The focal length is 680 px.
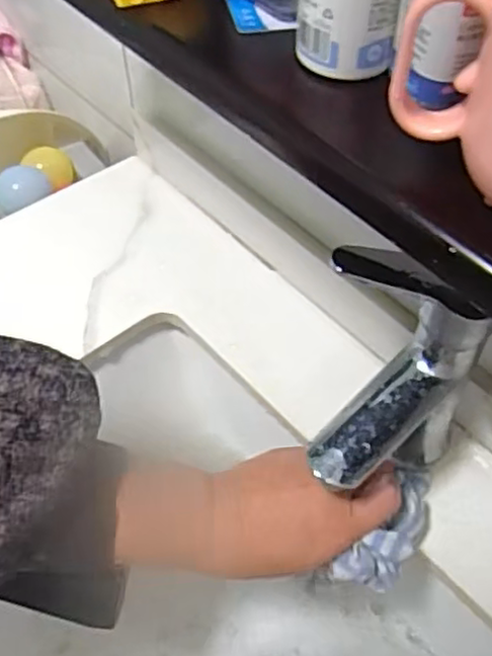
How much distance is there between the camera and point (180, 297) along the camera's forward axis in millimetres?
588

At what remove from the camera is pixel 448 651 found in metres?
0.520

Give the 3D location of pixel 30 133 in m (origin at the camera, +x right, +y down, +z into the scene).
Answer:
(-0.222, -0.206, 0.732)

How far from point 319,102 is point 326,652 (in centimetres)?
40.8

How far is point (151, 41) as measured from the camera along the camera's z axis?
0.334 metres

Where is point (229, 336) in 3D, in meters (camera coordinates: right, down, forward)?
(-0.012, 0.005, 0.566)

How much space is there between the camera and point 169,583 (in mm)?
555

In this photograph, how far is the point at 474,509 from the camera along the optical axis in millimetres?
472

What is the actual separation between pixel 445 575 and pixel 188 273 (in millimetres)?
318

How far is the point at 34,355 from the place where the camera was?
39.0 cm

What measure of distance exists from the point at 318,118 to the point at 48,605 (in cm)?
29.8

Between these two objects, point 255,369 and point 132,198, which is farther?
point 132,198

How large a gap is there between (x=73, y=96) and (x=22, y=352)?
489mm

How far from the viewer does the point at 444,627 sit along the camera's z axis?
52.2cm

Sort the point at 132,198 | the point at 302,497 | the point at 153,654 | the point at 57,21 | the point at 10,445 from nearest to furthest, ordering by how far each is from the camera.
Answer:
the point at 10,445
the point at 302,497
the point at 153,654
the point at 132,198
the point at 57,21

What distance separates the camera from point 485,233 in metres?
0.246

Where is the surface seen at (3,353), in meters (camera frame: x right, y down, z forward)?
(-0.130, 0.013, 0.392)

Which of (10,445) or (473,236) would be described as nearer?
(473,236)

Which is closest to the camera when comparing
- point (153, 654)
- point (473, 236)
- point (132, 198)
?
point (473, 236)

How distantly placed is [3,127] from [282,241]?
33.5 centimetres

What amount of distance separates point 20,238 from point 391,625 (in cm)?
45.6

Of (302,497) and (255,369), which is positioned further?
(255,369)

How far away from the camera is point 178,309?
0.581 m
